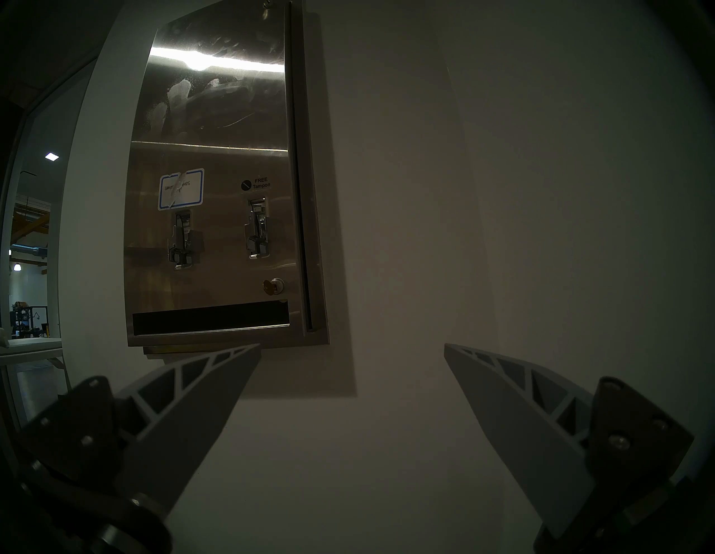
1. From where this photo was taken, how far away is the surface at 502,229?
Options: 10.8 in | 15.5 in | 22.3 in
15.5 in
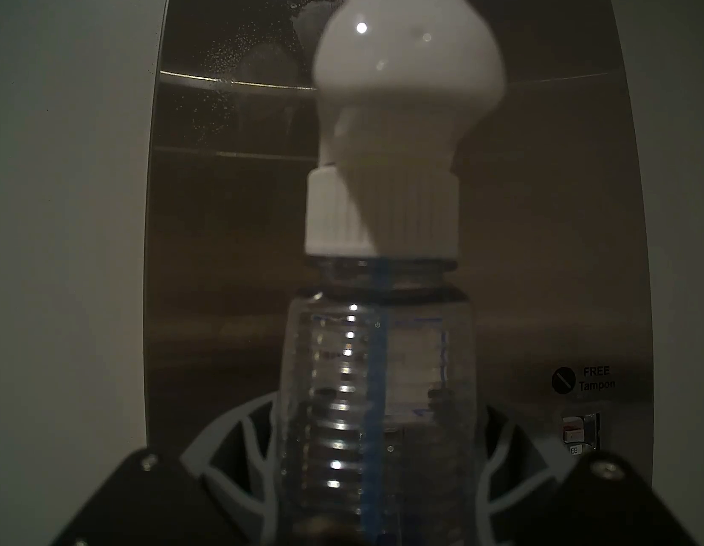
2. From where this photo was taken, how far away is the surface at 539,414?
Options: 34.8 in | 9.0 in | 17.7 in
9.0 in
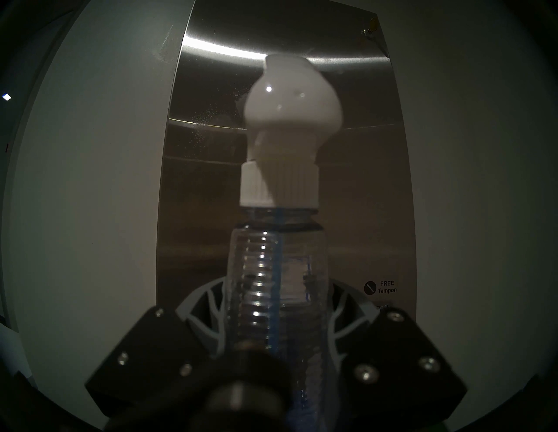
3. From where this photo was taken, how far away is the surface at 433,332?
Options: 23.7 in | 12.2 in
12.2 in
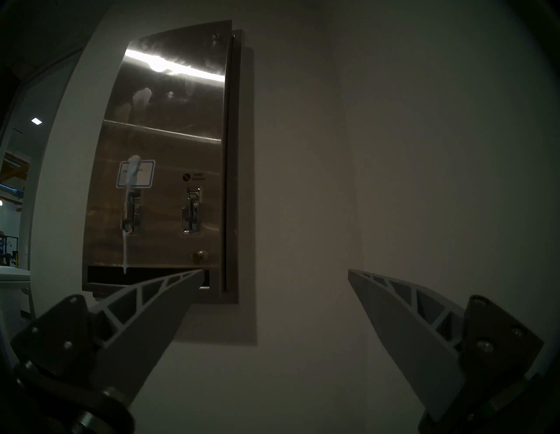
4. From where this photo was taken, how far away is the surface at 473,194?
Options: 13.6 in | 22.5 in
13.6 in
